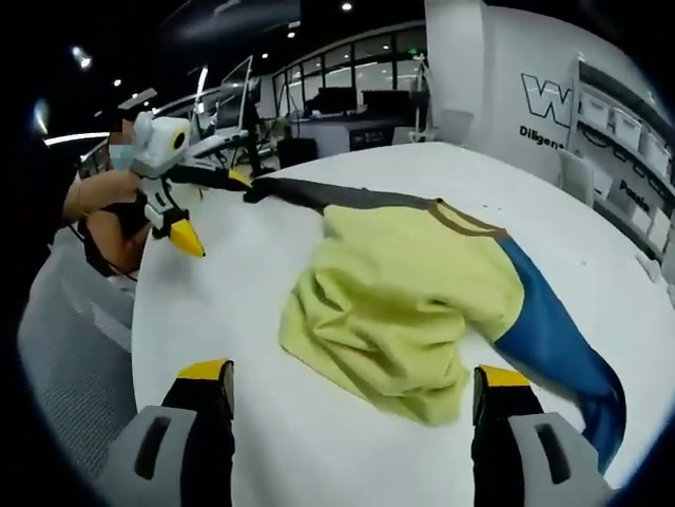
Input: Guess how far pixel <257, 360> is from the lens.
Output: 16.1 centimeters
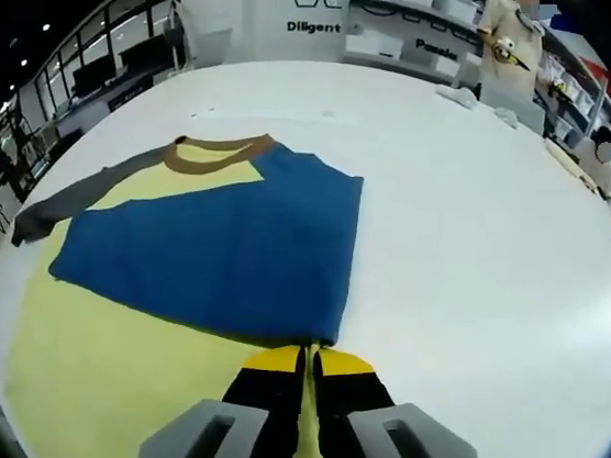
Input: Guess how far the blue sleeve at pixel <226, 252> is from the lens.
Output: 15.1 centimeters
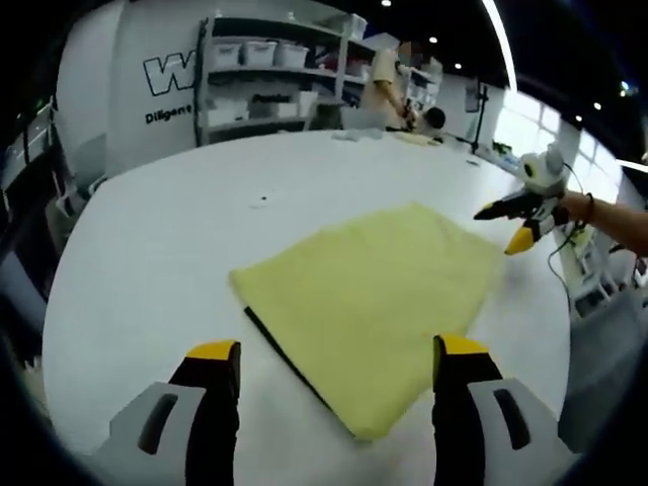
Input: Guess how far pixel <442, 104> is from the lens.
Output: 397.3 centimeters
